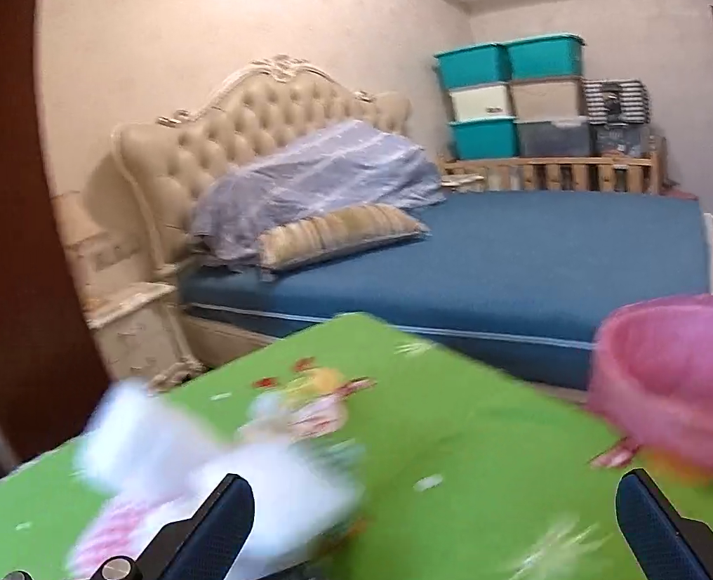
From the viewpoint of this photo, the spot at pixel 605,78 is 3.1 metres away.
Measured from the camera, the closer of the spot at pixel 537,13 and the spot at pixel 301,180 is the spot at pixel 301,180.
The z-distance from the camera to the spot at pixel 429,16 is 3.3 metres.
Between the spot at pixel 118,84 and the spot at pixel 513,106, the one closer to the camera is the spot at pixel 118,84.
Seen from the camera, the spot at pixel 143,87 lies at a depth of 1.8 metres.
